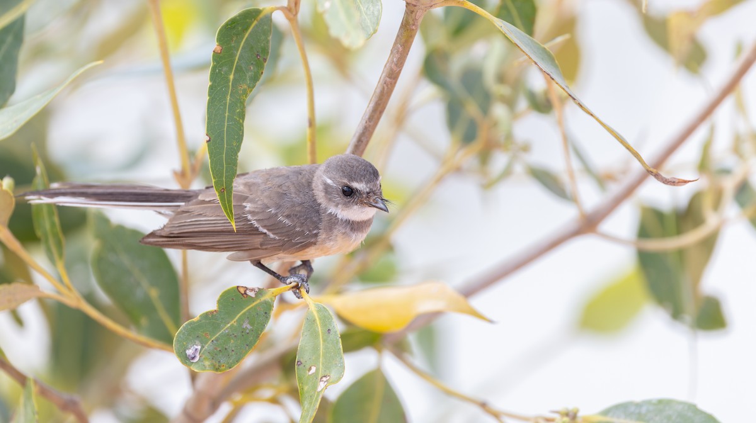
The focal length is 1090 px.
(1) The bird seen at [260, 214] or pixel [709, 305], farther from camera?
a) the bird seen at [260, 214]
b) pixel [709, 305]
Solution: b)
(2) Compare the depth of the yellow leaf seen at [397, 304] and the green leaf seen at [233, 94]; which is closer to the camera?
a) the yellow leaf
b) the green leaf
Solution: b)
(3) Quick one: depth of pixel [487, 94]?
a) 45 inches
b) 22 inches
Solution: b)
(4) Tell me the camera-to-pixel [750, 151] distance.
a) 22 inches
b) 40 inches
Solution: a)
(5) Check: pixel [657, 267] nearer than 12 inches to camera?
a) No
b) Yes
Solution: a)
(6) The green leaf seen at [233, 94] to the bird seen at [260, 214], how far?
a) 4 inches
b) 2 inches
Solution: a)
